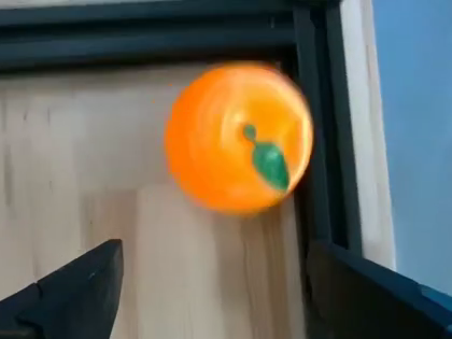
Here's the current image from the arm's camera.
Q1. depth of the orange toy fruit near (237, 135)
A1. 10.7 centimeters

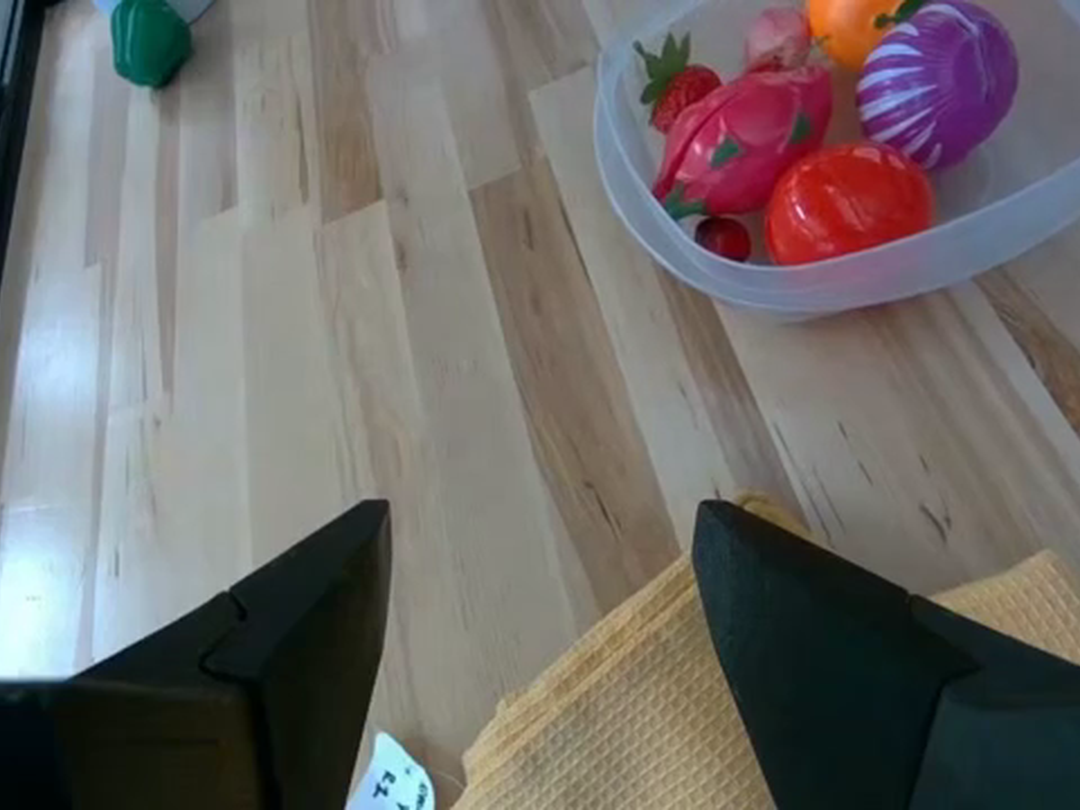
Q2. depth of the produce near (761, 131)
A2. 27.4 centimeters

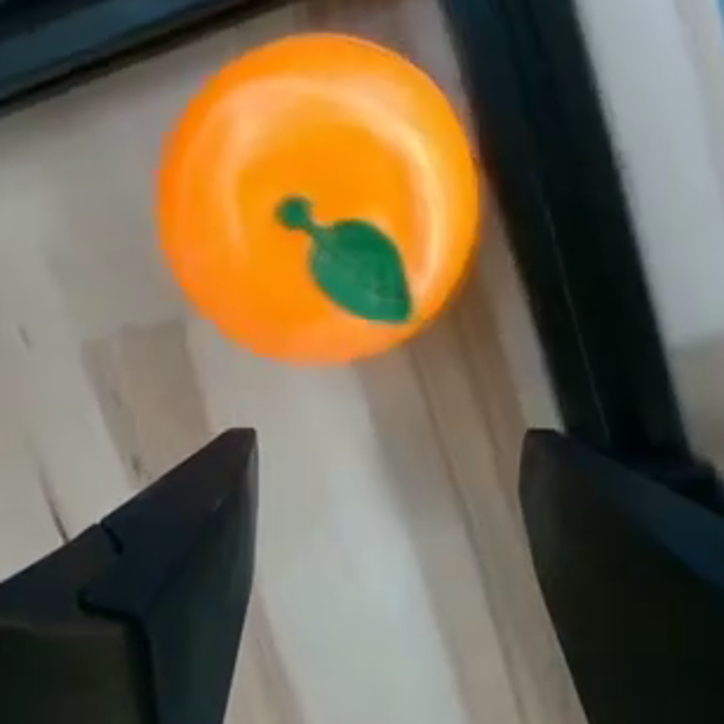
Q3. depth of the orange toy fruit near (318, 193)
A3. 10.6 centimeters

